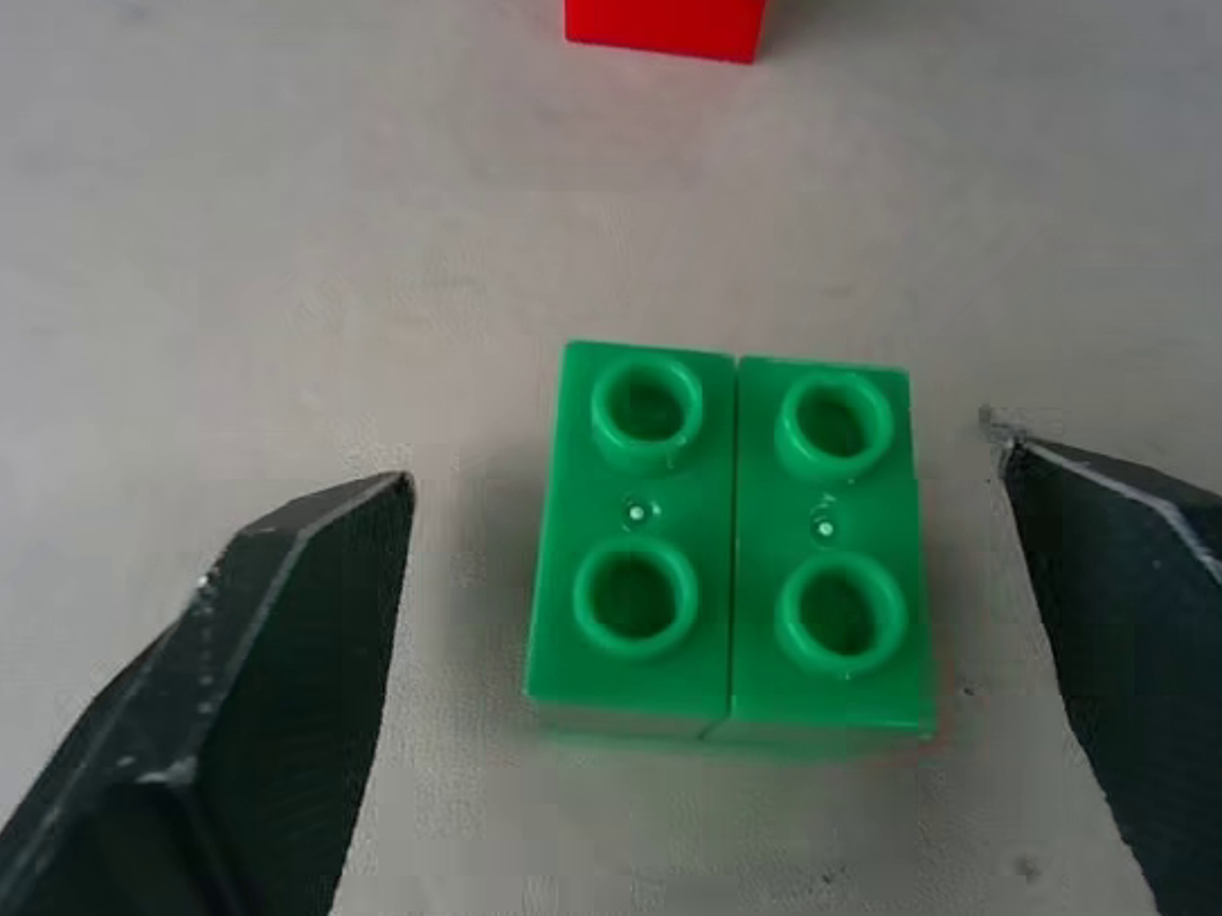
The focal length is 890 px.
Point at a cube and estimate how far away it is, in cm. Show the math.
Location: (626, 656)
Edges: (543, 532), (729, 546)
Apparent span = √((729 - 543)² + (546 - 532)²) = 187 px
True span ≈ 1.7 cm
Distance = focal length × true span / apparent span = 890 × 1.7 / 187 = 8.1 cm
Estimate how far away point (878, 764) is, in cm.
9.7
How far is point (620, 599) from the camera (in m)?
0.081
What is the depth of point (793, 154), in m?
0.132
